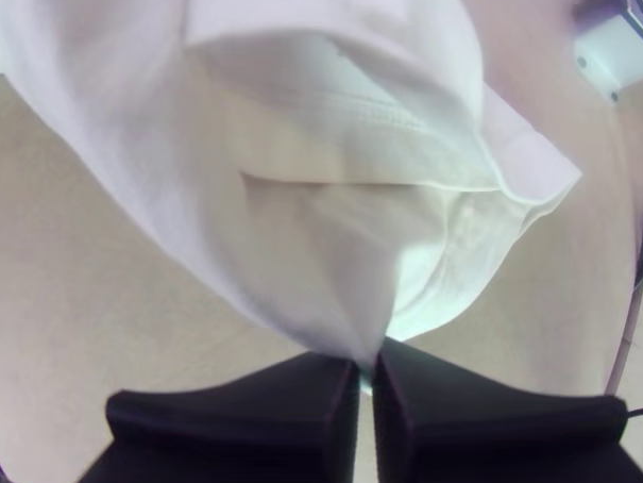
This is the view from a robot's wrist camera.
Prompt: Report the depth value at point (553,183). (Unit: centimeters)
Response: 16.1

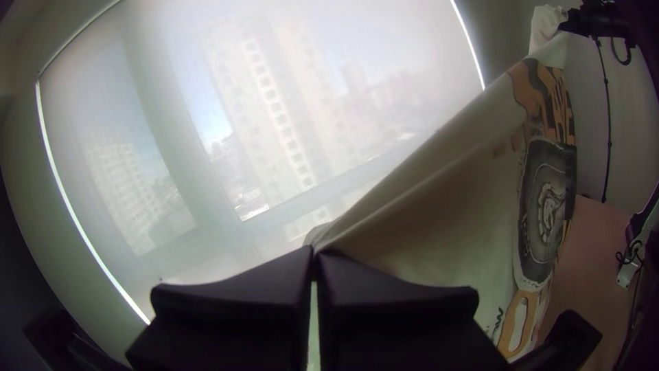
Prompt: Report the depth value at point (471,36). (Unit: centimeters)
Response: 78.8

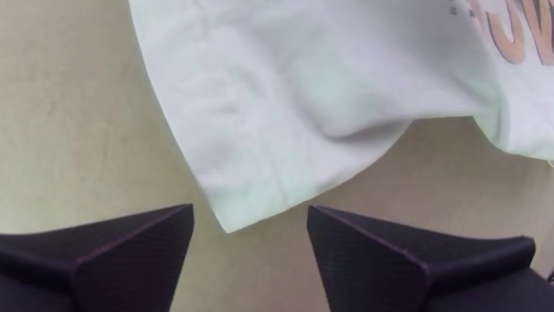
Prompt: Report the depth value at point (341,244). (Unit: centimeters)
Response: 8.4

